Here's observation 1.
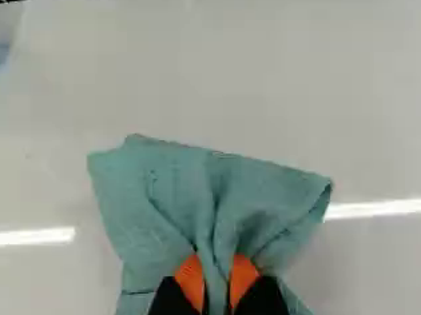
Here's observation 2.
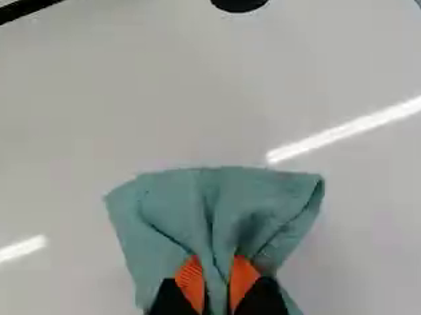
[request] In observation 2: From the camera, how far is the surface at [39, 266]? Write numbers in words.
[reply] Thirty-two centimetres
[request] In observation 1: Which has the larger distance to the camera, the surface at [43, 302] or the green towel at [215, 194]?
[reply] The surface at [43, 302]
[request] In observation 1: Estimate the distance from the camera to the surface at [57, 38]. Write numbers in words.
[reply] Thirty-five centimetres
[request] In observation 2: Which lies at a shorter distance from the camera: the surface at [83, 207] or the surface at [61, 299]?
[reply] The surface at [61, 299]
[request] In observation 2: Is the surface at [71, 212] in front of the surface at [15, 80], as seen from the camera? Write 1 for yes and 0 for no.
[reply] 1
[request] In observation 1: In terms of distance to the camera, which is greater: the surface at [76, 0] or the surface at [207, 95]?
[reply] The surface at [76, 0]
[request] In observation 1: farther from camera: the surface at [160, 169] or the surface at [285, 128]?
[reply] The surface at [285, 128]
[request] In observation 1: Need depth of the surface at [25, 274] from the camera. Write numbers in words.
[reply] Twenty-one centimetres
